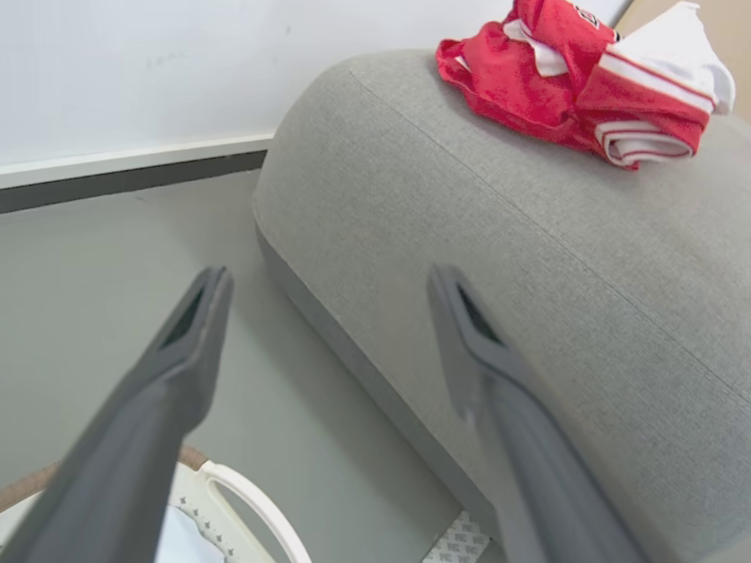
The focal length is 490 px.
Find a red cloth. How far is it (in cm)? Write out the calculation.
Location: (589, 107)
Opposite edges: (480, 29), (677, 156)
Size in pixels = √((677 − 480)² + (156 − 29)²) = 234 px
Real size ≈ 21.2 cm
Distance from the camera = focal length × real size ÷ size in pixels = 490 × 21.2 ÷ 234 = 44.4 cm
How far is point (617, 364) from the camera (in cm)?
34.8
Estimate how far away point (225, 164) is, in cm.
81.2
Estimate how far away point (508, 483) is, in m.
0.068
